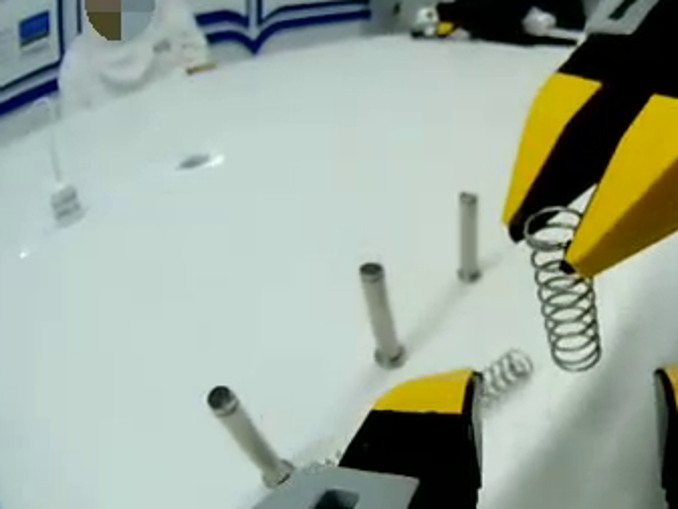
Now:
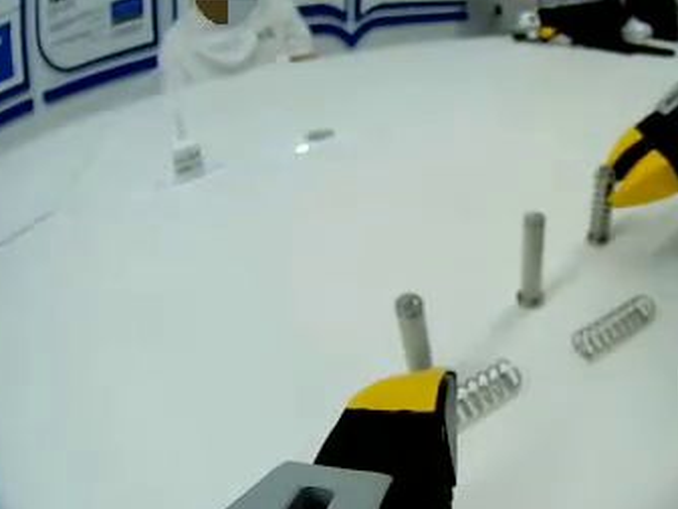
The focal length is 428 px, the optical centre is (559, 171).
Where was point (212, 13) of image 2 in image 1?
[105, 28]
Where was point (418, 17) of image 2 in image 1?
[321, 17]
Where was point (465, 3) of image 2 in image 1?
[367, 1]
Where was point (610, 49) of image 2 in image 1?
[510, 42]
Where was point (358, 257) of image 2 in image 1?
[213, 311]
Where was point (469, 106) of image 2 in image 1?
[349, 115]
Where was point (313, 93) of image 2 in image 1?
[197, 112]
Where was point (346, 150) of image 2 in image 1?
[216, 178]
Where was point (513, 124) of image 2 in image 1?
[393, 134]
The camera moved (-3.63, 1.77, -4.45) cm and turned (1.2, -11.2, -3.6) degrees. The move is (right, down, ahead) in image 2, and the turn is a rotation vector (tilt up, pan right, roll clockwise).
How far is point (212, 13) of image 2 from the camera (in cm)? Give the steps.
Match in image 1: (105, 28)
Lens distortion: too large to triangulate
Depth by eye: about 87.2 cm
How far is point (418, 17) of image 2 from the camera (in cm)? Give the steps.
Match in image 1: (321, 17)
Lens distortion: too large to triangulate
Depth by eye: about 239.8 cm
